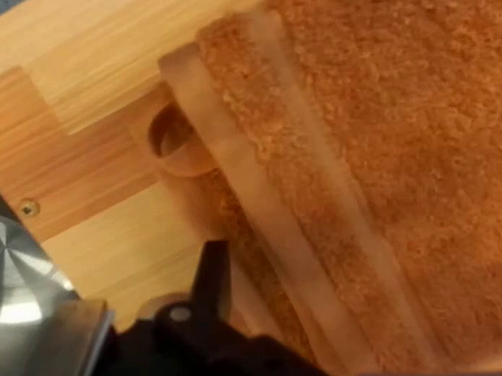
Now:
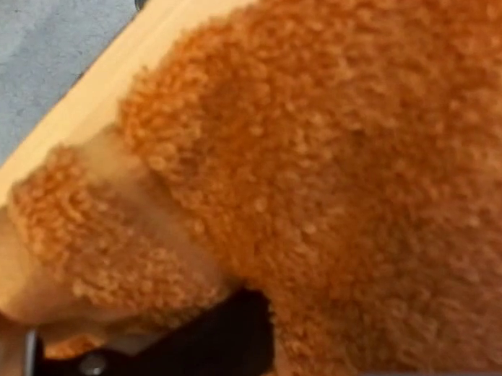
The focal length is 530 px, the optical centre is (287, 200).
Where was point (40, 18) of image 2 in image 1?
out of view
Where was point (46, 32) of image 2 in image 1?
out of view
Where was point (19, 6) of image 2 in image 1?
out of view
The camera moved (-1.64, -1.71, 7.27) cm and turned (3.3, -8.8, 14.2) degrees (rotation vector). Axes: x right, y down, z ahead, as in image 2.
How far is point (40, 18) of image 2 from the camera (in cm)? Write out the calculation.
In image 1: out of view, so can't triangulate
Estimated depth ≈ 66.5 cm
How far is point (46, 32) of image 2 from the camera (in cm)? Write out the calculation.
In image 1: out of view, so can't triangulate
Estimated depth ≈ 67.1 cm
